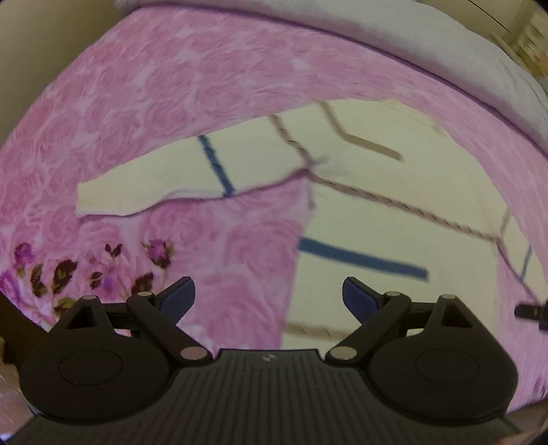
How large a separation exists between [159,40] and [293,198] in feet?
1.894

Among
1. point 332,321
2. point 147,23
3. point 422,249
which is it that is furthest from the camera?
point 147,23

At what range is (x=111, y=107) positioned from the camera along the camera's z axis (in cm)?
42.3

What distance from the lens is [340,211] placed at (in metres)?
0.374

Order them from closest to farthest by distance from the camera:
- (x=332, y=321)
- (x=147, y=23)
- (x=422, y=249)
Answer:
(x=332, y=321) < (x=422, y=249) < (x=147, y=23)

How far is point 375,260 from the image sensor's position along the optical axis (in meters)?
0.350

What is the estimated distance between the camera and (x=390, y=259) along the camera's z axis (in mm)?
353

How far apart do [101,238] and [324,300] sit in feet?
1.093

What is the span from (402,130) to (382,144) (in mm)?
88

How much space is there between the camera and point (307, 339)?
299 millimetres

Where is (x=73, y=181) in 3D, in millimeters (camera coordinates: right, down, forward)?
(-344, -64, 348)

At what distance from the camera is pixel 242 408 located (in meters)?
0.042

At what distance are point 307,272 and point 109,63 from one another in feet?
2.238

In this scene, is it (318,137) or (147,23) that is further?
(147,23)

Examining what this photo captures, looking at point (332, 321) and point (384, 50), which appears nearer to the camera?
point (332, 321)

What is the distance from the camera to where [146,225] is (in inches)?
13.50

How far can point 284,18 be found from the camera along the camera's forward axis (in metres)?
0.589

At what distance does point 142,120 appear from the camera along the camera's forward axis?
1.374ft

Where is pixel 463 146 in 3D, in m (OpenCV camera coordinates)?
(0.500, -0.185, 0.497)

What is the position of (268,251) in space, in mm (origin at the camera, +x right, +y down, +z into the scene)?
(-1, 46, 351)

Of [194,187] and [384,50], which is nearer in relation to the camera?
[194,187]

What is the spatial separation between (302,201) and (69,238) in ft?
1.241

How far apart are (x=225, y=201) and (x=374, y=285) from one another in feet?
0.823
